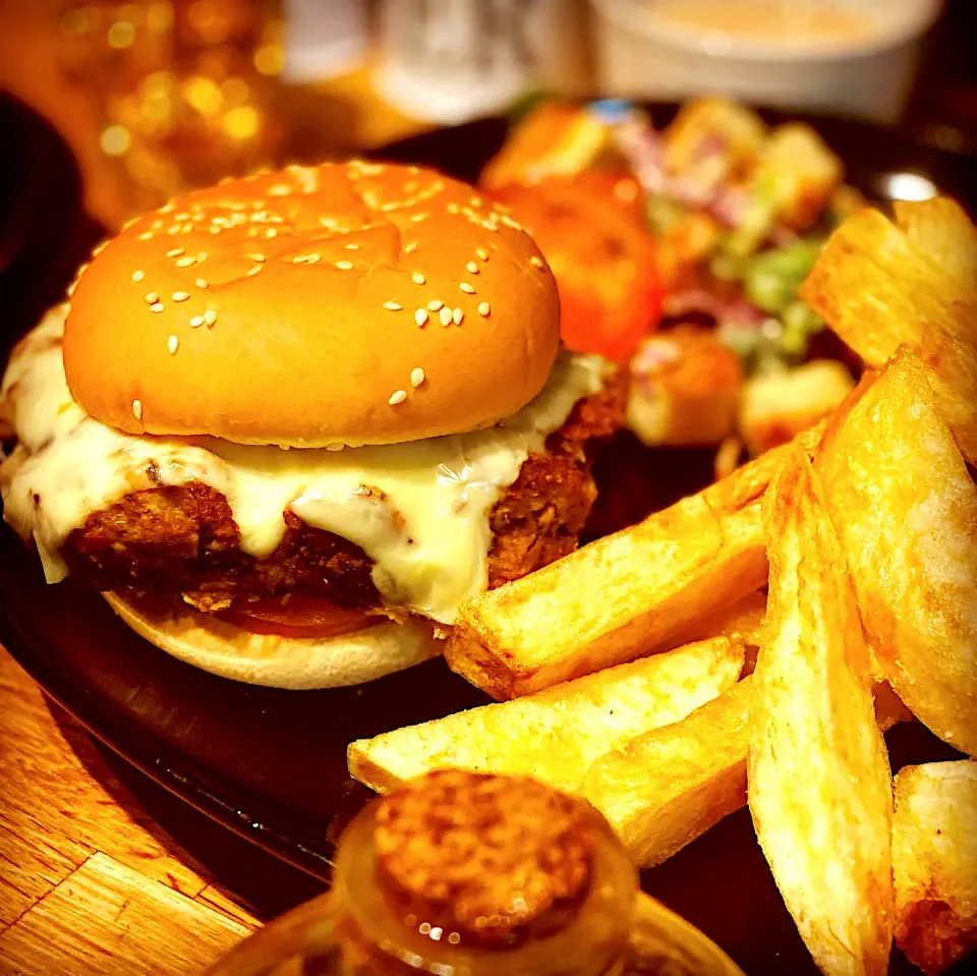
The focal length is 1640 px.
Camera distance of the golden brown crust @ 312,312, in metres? 0.317 m
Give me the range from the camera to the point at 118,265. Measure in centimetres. 33.1 cm
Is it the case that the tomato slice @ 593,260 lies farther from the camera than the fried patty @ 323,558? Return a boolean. true
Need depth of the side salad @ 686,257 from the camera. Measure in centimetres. 46.6 cm
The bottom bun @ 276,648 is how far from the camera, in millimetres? 331 mm
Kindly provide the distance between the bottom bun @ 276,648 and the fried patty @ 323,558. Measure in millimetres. 23 mm
